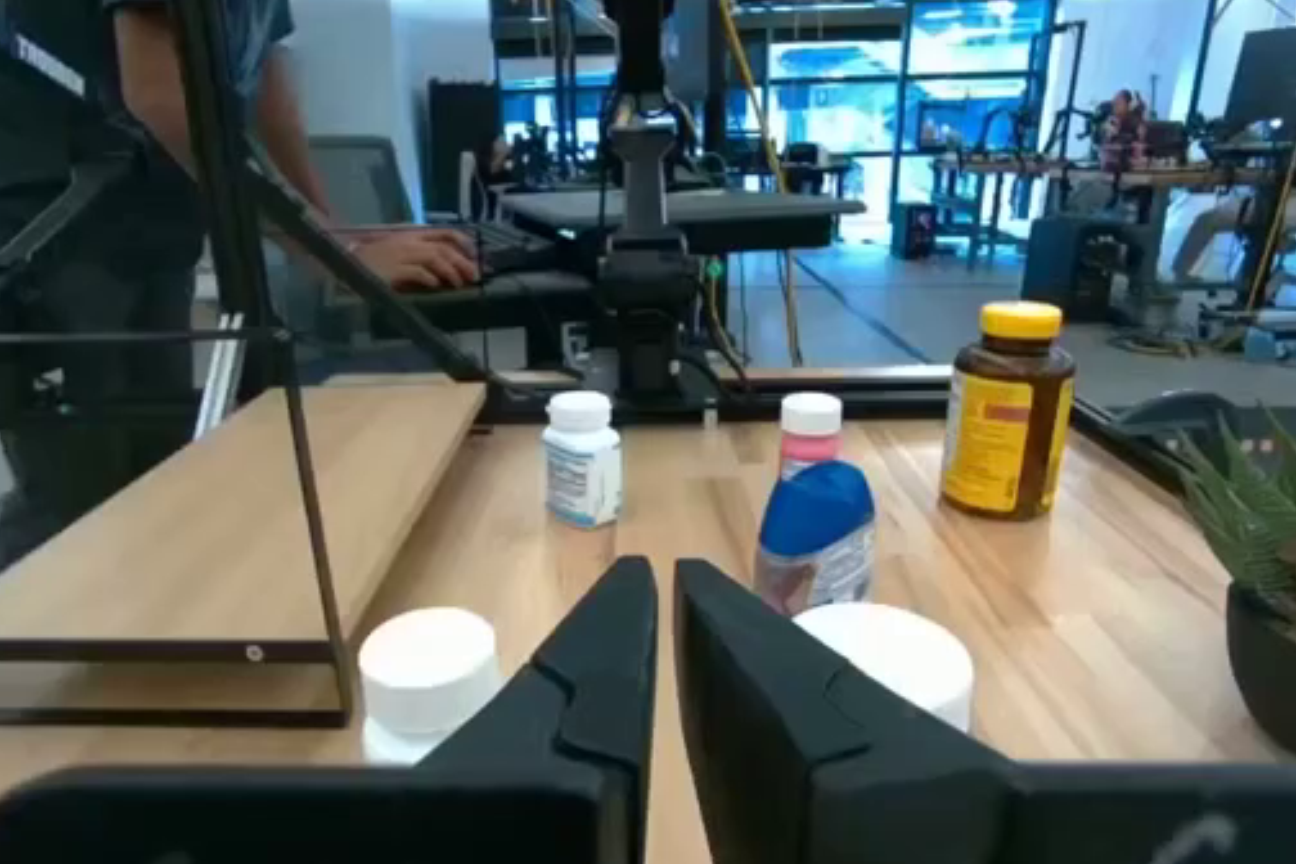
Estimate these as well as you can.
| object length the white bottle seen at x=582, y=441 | 0.089 m |
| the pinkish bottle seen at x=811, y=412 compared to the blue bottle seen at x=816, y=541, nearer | the blue bottle |
